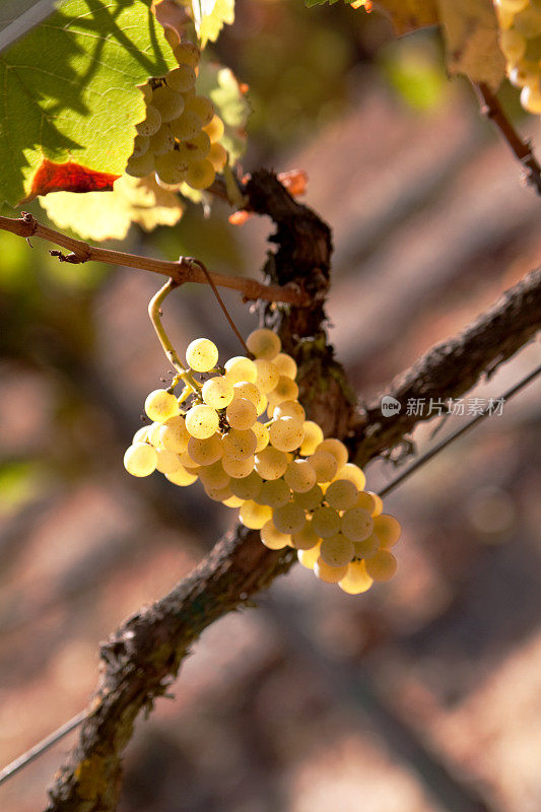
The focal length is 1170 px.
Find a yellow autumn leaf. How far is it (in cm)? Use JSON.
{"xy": [114, 208], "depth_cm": 58.3}
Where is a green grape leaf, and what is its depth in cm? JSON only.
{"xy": [226, 105], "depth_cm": 60.0}
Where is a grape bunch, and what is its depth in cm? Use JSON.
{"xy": [268, 461], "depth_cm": 49.6}
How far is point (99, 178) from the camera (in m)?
0.470
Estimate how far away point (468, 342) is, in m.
0.601
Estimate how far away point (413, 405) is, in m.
0.601
